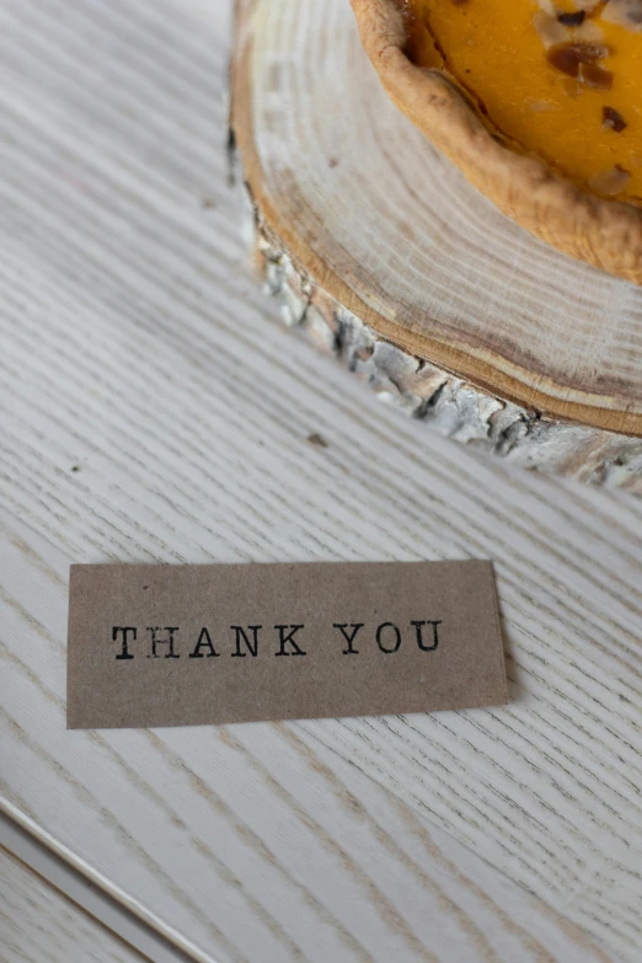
Q: Say the depth of pixel (624, 611).
A: 6 inches B: 10 inches
A: B
Q: What's the distance to pixel (511, 621) from the camera position?
A: 9 inches B: 6 inches
A: A
Q: More than 4.1 inches between the camera and pixel (226, 405)?
A: Yes B: No
A: A
